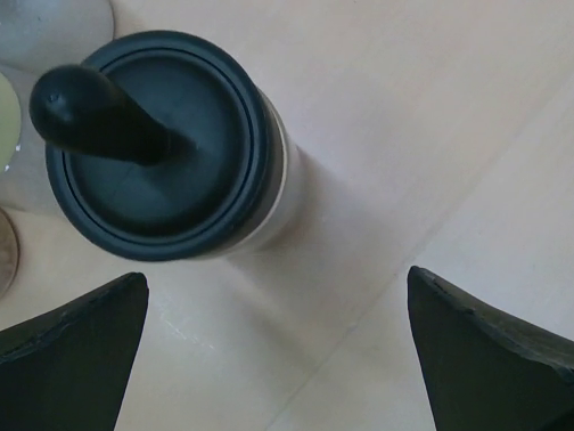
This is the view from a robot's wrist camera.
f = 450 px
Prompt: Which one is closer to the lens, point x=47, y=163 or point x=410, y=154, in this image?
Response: point x=47, y=163

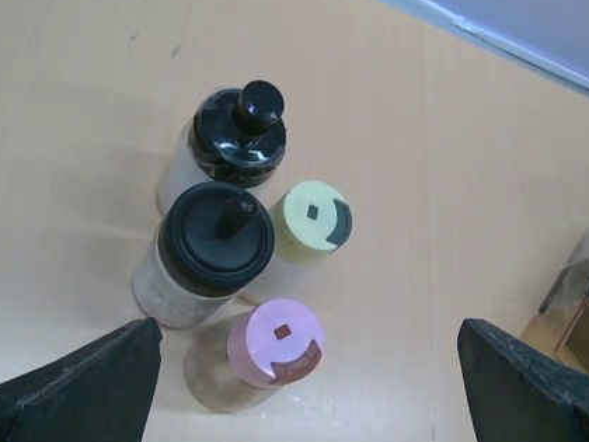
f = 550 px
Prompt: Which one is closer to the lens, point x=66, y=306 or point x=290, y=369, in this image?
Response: point x=290, y=369

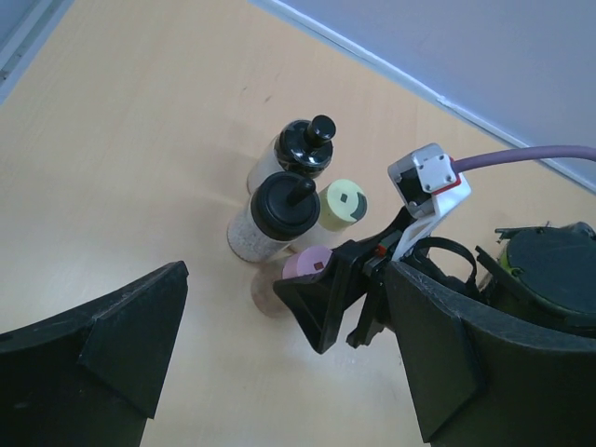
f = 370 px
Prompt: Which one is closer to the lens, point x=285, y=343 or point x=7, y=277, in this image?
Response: point x=7, y=277

